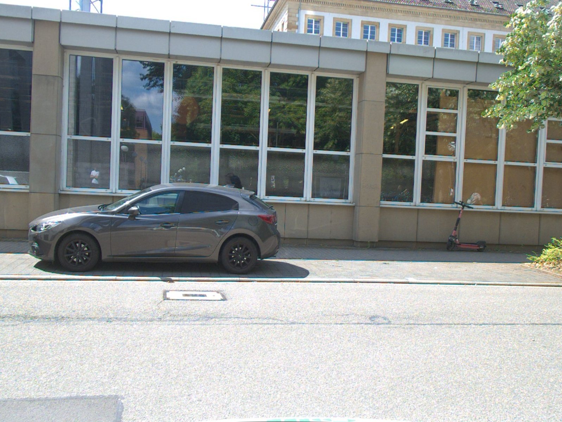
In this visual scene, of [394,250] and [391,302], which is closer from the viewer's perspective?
[391,302]

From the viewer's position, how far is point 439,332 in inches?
253

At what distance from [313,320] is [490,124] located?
34.9 feet

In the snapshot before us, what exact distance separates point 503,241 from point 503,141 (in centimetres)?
255

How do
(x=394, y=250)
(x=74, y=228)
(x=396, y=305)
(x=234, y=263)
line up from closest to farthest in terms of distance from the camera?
(x=396, y=305) < (x=74, y=228) < (x=234, y=263) < (x=394, y=250)

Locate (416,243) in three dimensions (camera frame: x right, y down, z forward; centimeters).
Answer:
(354, 81, 1478)

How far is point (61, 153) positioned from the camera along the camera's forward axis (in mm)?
13015

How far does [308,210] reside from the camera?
558 inches

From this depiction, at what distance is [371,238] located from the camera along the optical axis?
14.1 m

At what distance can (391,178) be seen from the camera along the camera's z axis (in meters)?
15.8

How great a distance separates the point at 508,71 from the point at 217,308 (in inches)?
340

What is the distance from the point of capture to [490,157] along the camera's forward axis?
15.3 m

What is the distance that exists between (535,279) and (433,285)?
243 centimetres

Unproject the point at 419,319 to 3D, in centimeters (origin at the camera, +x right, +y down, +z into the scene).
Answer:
(170, 127, 699)

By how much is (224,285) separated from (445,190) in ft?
27.0

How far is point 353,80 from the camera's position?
47.9 ft

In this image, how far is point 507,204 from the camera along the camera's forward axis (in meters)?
15.4

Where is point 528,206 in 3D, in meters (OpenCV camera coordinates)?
(6.73, -0.11, 15.44)

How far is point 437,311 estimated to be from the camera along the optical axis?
297 inches

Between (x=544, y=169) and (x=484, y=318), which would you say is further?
(x=544, y=169)

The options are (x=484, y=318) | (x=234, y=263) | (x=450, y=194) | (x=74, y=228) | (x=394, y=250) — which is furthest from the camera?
(x=450, y=194)

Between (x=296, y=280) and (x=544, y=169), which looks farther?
(x=544, y=169)

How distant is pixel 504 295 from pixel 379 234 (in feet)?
17.4
